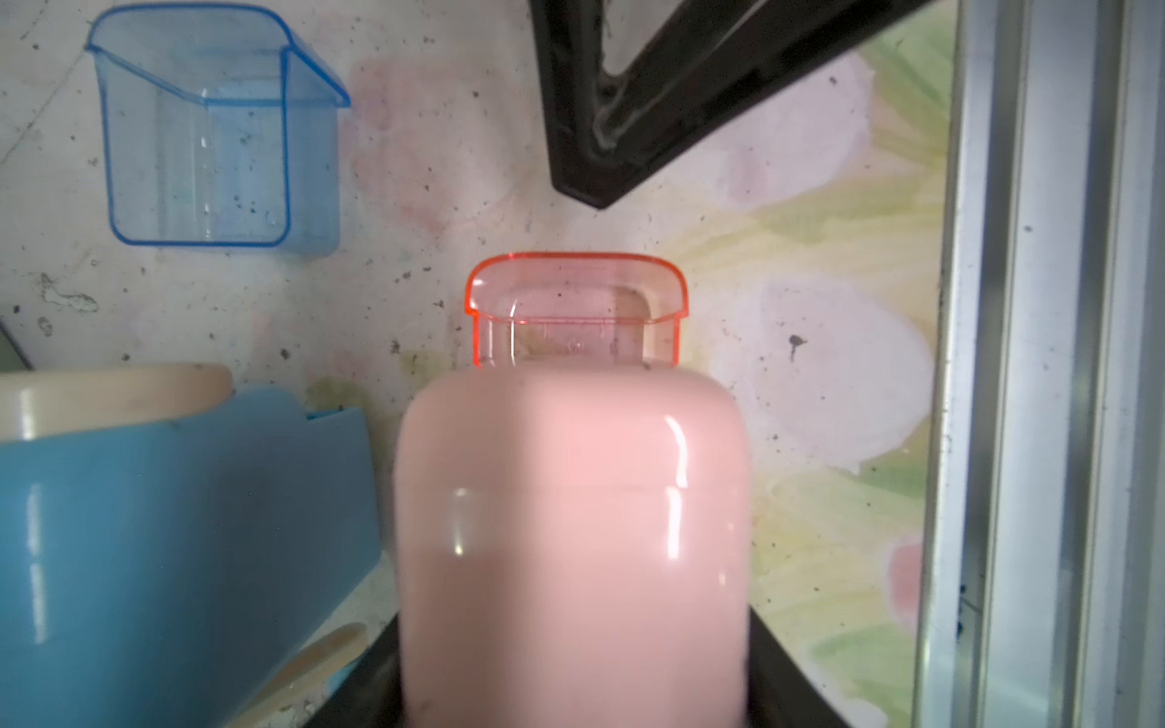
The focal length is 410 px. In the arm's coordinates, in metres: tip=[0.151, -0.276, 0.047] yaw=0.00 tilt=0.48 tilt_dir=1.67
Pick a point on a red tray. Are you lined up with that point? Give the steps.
Red tray: at (574, 308)
Spot straight below the gripper: (581, 518)
Gap right in the image ≈ -0.002 m
Gap up in the image ≈ 0.065 m
Image right, in the arm's axes = (cos(yaw), sin(yaw)) = (cos(0.00), sin(0.00)) = (1.000, 0.000)
Image up, in the arm's axes = (-sin(yaw), cos(yaw)) = (0.000, 1.000)
Move = gap right * image right + gap up * image up = -0.002 * (1.000, 0.000) + 0.065 * (0.000, 1.000) = (-0.002, 0.065) m
Target = tip + move = (0.151, -0.276) + (-0.002, 0.065) = (0.149, -0.211) m
Distance to move = sqrt((-0.002)^2 + 0.065^2) = 0.065 m
Lined up (within 0.02 m)? 0.065 >= 0.02, so no
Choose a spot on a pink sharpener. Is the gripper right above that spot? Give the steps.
Pink sharpener: at (571, 537)
Spot straight below the gripper: (581, 518)
Gap right in the image ≈ 0.002 m
Gap up in the image ≈ 0.027 m, after correcting for the viewing angle (in raw pixels, the point is below the landing spot)
Image right, in the arm's axes = (cos(yaw), sin(yaw)) = (cos(0.00), sin(0.00)) = (1.000, 0.000)
Image up, in the arm's axes = (-sin(yaw), cos(yaw)) = (0.000, 1.000)
Move = gap right * image right + gap up * image up = 0.002 * (1.000, 0.000) + 0.027 * (0.000, 1.000) = (0.002, 0.027) m
Target = tip + move = (0.151, -0.276) + (0.002, 0.027) = (0.153, -0.249) m
Distance to move = sqrt(0.002^2 + 0.027^2) = 0.027 m
Lined up (within 0.02 m)? 0.027 >= 0.02, so no
